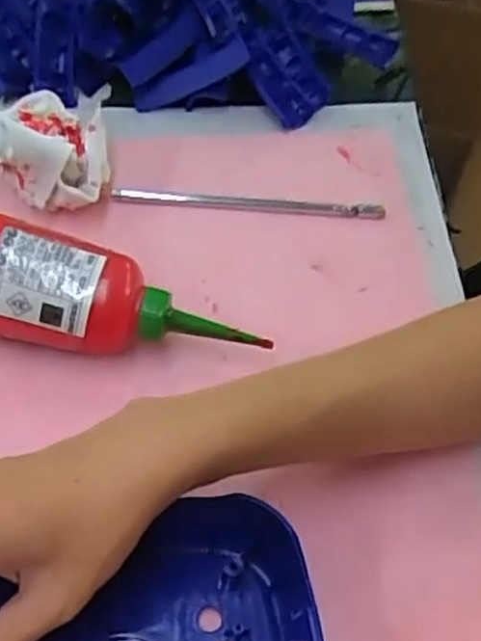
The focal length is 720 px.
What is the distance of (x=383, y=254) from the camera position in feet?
1.588

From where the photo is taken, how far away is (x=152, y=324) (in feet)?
1.313

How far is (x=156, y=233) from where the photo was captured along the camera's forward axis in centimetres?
48.0

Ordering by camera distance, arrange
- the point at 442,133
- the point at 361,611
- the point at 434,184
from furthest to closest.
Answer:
the point at 442,133
the point at 434,184
the point at 361,611

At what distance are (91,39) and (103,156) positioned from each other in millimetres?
115

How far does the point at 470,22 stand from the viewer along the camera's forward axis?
3.717 feet

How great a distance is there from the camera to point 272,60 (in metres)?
0.567

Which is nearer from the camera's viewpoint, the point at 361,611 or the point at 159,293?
the point at 361,611

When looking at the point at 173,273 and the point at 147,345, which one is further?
the point at 173,273

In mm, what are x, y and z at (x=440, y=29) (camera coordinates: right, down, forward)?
(272, -394, 1127)

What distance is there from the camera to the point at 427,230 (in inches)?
19.50

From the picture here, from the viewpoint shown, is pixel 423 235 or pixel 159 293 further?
pixel 423 235

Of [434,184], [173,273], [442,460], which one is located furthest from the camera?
[434,184]

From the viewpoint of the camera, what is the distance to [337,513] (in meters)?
0.364

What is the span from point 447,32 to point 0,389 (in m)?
0.954

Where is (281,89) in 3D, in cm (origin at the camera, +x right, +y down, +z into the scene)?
(2.7, -15.9, 55.3)

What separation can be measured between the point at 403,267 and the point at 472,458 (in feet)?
0.466

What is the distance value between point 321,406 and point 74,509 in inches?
4.79

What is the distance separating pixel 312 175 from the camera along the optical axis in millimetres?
534

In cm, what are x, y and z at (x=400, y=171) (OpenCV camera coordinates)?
(10.9, -9.9, 54.2)

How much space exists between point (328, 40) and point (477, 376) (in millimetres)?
334

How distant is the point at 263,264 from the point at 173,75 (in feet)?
0.550

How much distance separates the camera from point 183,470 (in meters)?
0.289
